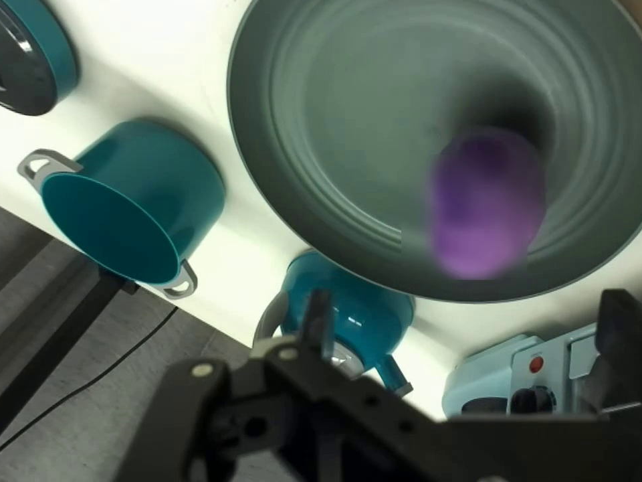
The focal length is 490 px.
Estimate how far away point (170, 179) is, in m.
0.368
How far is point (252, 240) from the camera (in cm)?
47.0
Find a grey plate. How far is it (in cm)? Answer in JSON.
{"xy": [368, 75], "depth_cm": 29.8}
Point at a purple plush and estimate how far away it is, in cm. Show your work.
Position in the image: (487, 189)
Edge pixels: (429, 205), (544, 201)
Size in the image = √((544 - 429)² + (205 - 201)²) = 115 px
Real size ≈ 6.2 cm
Depth = focal length × real size / size in the image = 490 × 6.2 / 115 = 26.4 cm
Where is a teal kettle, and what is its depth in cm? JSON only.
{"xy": [374, 310], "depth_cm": 41.8}
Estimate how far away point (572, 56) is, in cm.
24.7
